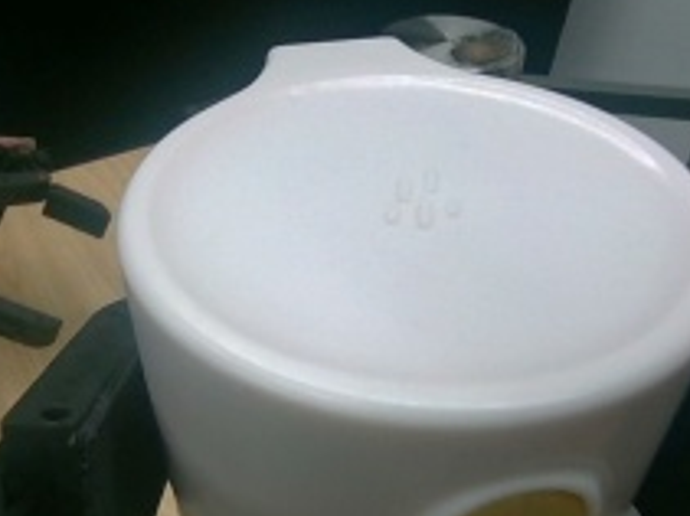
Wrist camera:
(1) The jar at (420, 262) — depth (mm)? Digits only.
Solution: 63
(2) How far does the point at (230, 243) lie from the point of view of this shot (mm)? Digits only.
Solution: 63
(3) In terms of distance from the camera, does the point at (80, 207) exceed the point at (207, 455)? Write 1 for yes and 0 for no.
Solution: 1
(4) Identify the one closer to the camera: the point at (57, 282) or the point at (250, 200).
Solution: point at (250, 200)
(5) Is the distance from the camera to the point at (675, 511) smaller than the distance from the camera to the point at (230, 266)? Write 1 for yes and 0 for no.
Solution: 0
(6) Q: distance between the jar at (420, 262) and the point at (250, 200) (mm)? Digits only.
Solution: 18
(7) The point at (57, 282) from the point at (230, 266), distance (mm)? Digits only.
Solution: 427
